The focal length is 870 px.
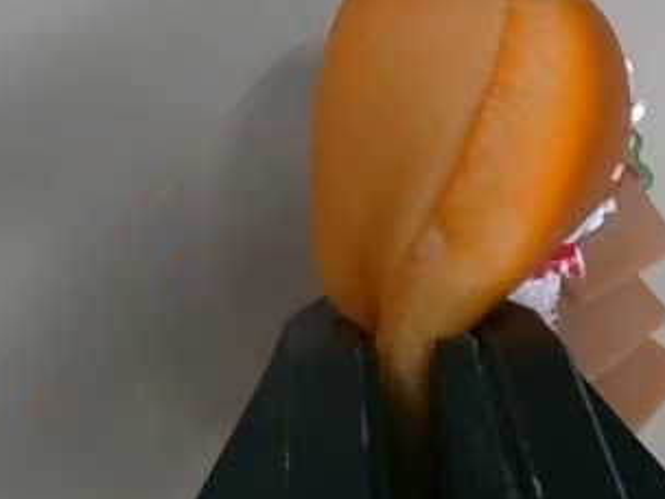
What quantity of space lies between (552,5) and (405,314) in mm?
34

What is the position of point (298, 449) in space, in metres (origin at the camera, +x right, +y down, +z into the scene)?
(-0.003, 0.015, 0.065)

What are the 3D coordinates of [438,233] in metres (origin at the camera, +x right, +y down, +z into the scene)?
(0.009, -0.001, 0.075)

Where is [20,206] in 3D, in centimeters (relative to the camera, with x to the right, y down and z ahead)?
(-4.3, -0.6, 11.8)

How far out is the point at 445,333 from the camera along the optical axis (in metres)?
0.075

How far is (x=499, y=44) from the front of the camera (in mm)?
80

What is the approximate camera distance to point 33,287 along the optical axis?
0.114 meters

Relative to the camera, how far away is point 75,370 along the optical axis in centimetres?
11.1

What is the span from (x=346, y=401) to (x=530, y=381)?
0.049 ft

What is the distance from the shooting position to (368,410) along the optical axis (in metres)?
0.068

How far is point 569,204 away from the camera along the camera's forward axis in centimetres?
7.9

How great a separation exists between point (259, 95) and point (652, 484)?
9.4 centimetres

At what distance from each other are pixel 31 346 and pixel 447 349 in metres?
0.061

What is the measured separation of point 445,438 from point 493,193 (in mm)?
22

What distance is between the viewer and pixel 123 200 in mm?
124

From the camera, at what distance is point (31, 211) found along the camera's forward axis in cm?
11.9

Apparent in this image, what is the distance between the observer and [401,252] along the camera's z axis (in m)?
0.076
